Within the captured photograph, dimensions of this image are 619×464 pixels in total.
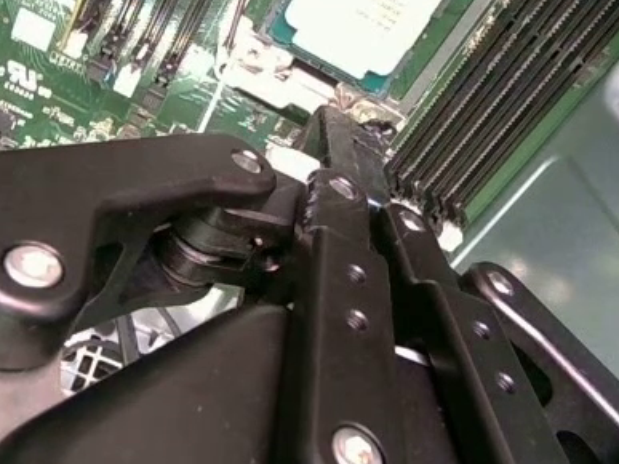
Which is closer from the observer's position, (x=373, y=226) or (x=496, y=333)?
(x=496, y=333)

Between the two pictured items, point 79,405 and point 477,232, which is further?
point 477,232

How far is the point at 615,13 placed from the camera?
0.212 meters

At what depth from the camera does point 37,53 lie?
0.726 feet

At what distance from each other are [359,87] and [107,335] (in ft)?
0.571

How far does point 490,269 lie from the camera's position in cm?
12.7

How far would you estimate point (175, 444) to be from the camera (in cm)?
6.3

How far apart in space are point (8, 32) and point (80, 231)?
0.177m

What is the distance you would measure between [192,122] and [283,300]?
15.3cm

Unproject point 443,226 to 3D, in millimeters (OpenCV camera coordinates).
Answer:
(52, -3, 250)

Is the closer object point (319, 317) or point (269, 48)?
point (319, 317)

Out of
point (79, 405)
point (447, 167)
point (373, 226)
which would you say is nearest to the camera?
point (79, 405)

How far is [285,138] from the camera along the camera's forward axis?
243 mm

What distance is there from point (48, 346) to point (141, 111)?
0.180 metres

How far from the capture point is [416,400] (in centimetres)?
8.7

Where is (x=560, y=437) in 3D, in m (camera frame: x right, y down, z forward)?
(0.041, 0.033, 0.106)

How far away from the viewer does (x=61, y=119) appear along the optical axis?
0.237m

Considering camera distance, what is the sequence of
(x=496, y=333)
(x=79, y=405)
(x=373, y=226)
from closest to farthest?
(x=79, y=405) → (x=496, y=333) → (x=373, y=226)

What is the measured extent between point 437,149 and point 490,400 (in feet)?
0.558

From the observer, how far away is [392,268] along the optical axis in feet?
0.378

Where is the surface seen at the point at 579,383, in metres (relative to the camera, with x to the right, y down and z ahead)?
(0.044, 0.024, 0.105)

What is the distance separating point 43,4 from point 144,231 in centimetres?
15.5

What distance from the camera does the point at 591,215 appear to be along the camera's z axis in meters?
0.209
